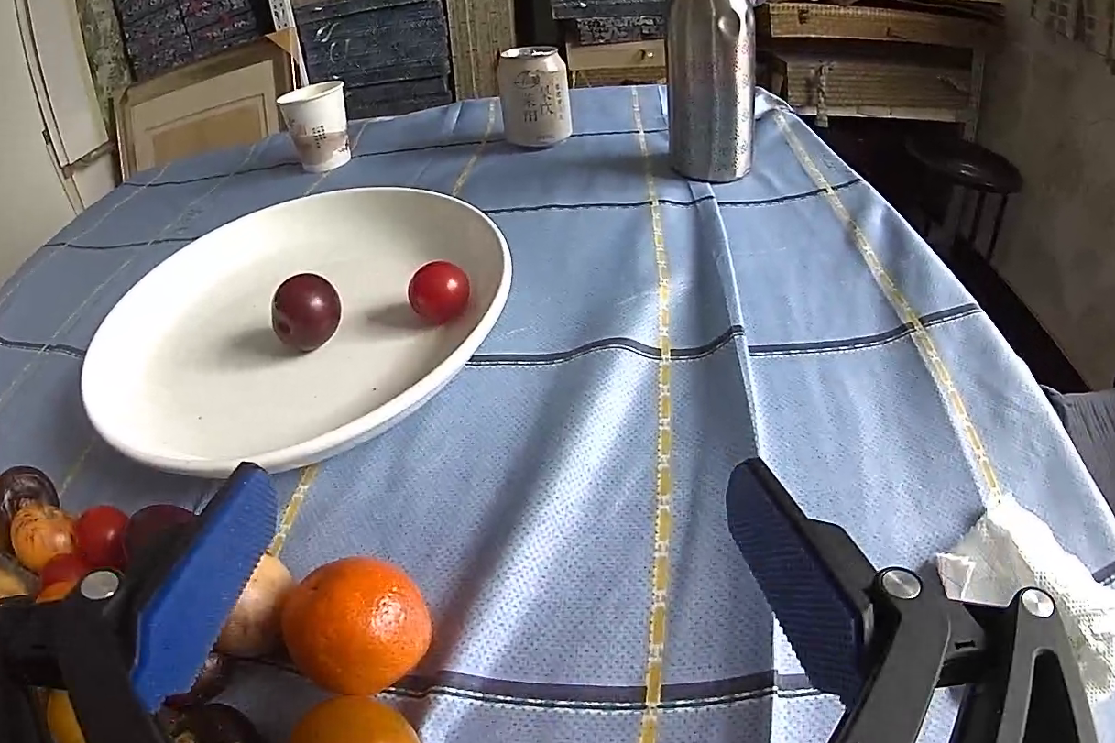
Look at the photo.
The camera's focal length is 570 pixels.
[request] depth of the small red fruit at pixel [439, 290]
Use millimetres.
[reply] 283
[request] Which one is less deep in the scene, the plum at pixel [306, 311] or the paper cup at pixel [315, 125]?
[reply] plum
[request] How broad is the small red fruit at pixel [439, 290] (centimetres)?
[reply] 3.2
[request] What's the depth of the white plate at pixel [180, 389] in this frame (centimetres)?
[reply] 27.7
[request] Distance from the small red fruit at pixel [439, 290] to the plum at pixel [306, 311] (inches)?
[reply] 2.7
